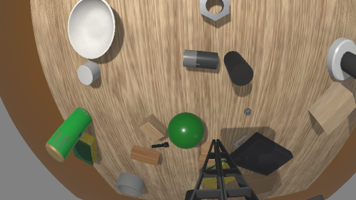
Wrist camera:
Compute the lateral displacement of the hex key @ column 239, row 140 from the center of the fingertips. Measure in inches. 3.0 inches to the right
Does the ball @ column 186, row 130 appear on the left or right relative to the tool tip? Left
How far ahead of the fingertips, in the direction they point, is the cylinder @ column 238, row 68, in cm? About 6.6 centimeters
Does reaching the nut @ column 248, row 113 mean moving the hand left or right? Right
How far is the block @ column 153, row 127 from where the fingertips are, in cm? About 16.8 centimeters
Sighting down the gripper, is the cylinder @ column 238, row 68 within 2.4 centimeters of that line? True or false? False
